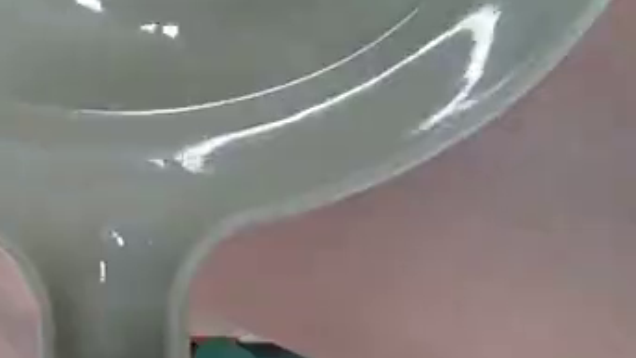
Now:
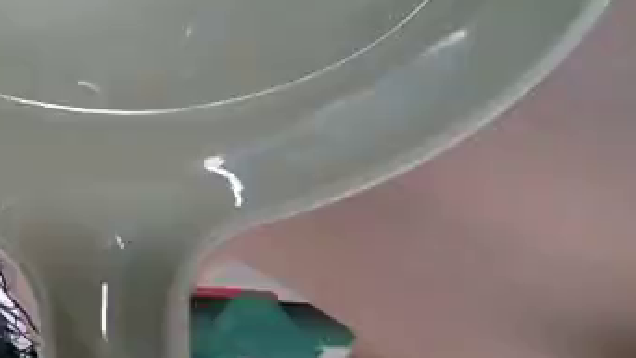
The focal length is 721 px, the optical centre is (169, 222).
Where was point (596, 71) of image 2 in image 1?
[573, 162]
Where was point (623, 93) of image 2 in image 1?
[600, 187]
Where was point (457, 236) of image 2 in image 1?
[424, 331]
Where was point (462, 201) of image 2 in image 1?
[431, 293]
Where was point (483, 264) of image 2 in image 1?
out of view
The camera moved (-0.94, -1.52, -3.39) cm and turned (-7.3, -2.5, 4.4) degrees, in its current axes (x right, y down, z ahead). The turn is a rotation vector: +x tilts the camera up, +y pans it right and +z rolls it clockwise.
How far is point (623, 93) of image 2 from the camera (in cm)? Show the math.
Same point in image 1: (600, 187)
Lens distortion: small
With the camera's turn undone = (600, 187) rotated by (7.3, 2.5, -4.4) degrees = (644, 56)
Disparity in y = 56 - 93 = -37 px
Pixels from centre = 56 - 222 = -166 px
Depth = (focal length * move down - pixels from centre * move ahead) / disparity = (721 * (-1.52) - (-166) * (-3.39)) / (-37) = (-1095.92 - 562.74) / (-37) = -1658.66 / (-37) = 44.8 cm
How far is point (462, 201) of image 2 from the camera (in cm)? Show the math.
Same point in image 1: (431, 293)
Lens distortion: small
With the camera's turn undone = (431, 293) rotated by (7.3, 2.5, -4.4) degrees = (468, 180)
Disparity in y = 180 - 201 = -21 px
Pixels from centre = 180 - 222 = -42 px
Depth = (focal length * move down - pixels from centre * move ahead) / disparity = (721 * (-1.52) - (-42) * (-3.39)) / (-21) = (-1095.92 - 142.38) / (-21) = -1238.3 / (-21) = 59.0 cm
